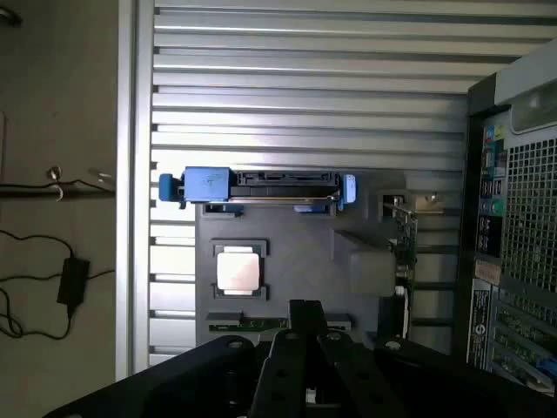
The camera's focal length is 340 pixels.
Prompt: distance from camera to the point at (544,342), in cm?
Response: 26.8 centimeters

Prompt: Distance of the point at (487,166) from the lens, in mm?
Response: 324 millimeters

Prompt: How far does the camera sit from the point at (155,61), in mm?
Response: 361 millimeters

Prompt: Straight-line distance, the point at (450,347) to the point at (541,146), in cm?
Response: 22.3 centimeters

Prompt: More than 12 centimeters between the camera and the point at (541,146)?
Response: Yes

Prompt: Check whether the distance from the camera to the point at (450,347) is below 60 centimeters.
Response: Yes

